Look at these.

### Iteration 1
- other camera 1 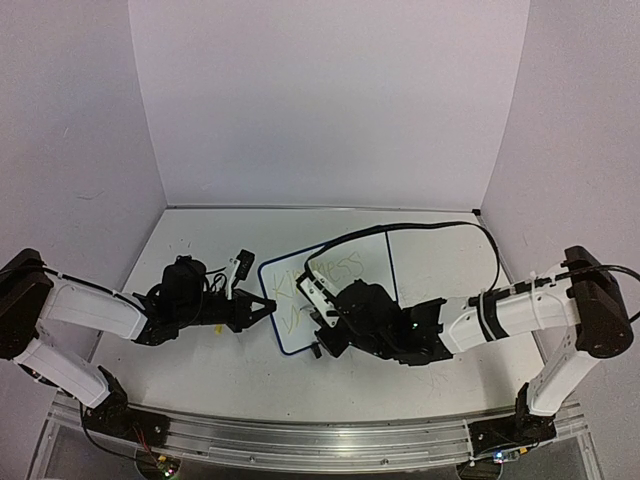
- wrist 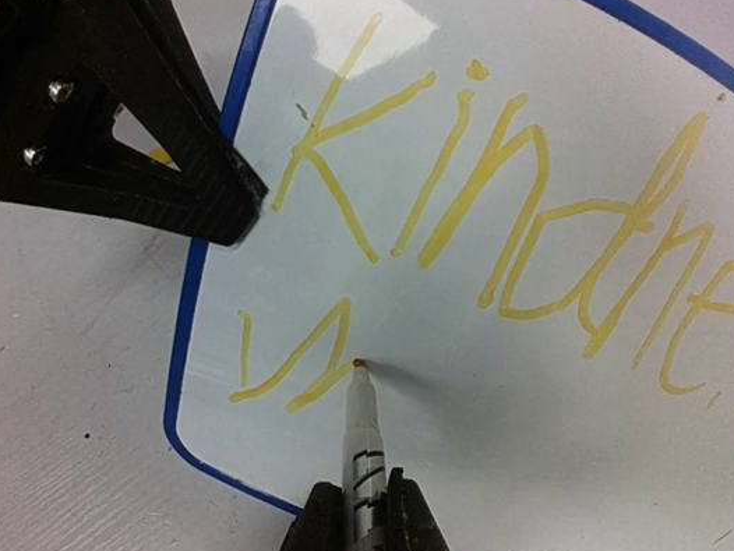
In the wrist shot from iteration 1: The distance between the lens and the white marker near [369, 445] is 10.3 centimetres.
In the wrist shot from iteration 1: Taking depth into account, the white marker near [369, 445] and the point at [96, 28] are 11.5 centimetres apart.

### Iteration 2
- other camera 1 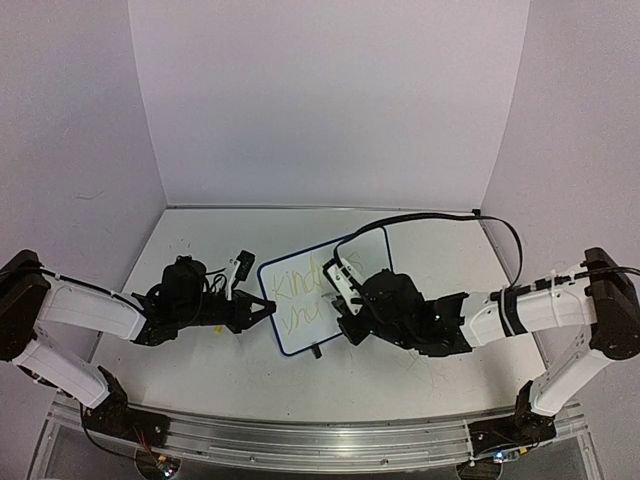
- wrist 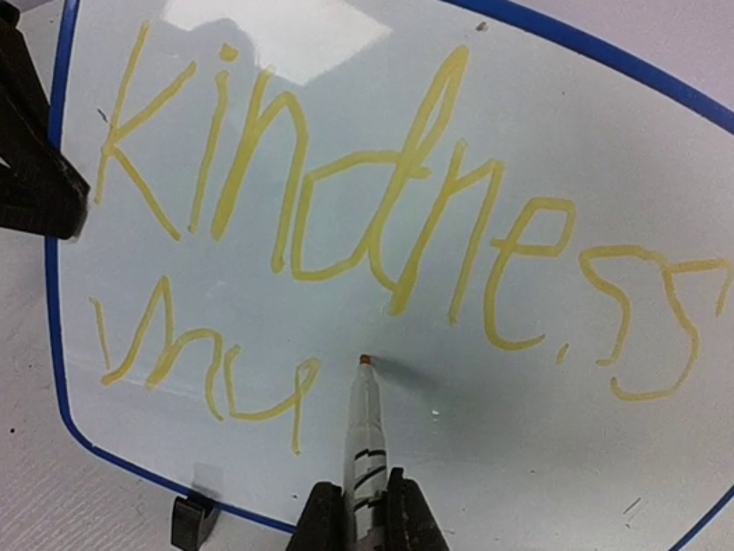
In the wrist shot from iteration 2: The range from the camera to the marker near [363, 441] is 10.6 centimetres.

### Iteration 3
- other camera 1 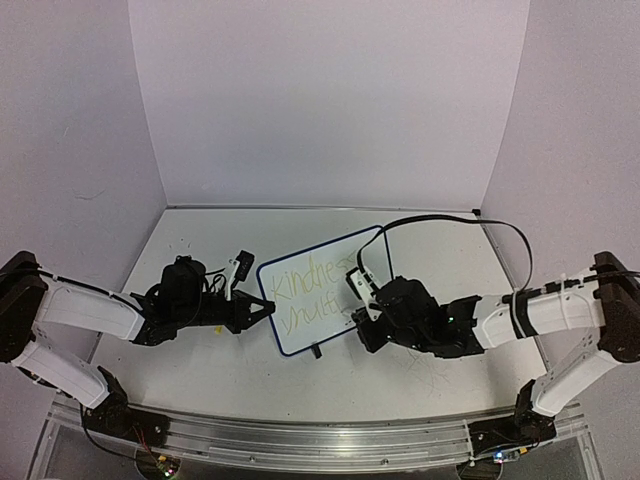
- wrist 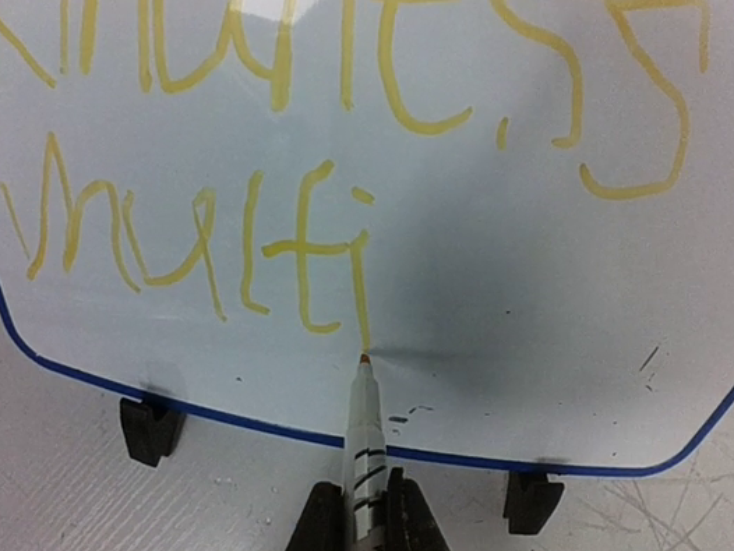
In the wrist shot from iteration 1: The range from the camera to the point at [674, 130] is 9.8 centimetres.
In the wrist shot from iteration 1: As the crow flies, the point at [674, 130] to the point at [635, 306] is 4.9 centimetres.
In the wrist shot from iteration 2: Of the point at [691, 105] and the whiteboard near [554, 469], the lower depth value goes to the point at [691, 105].
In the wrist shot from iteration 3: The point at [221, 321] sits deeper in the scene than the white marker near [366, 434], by 3.8 centimetres.
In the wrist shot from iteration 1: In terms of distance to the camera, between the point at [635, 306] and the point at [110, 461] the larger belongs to the point at [110, 461].
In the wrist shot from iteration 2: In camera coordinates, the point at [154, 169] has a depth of 12.6 centimetres.
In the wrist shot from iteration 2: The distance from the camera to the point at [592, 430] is 14.6 centimetres.
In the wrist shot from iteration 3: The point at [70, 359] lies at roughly 16.9 centimetres from the camera.
